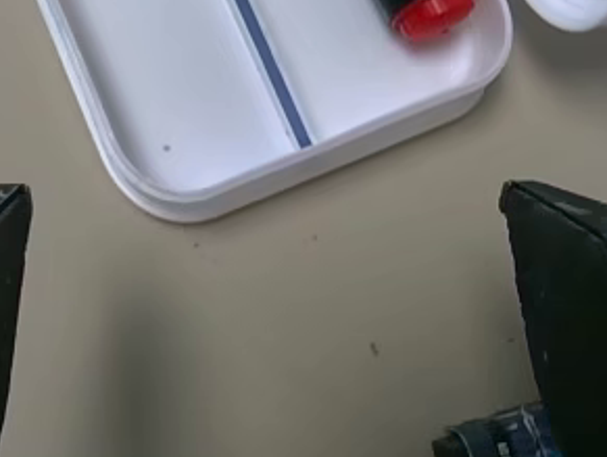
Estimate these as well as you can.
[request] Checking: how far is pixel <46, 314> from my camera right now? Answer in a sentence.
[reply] The estimated depth of pixel <46, 314> from the camera is 0.159 m.
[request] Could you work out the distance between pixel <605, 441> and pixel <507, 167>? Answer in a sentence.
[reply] The segment joining pixel <605, 441> and pixel <507, 167> has a length of 0.088 m.
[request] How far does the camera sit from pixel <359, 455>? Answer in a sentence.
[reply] The camera sees pixel <359, 455> at a depth of 0.164 m.
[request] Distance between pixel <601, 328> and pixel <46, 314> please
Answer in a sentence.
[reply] The direct distance between pixel <601, 328> and pixel <46, 314> works out to 0.104 m.
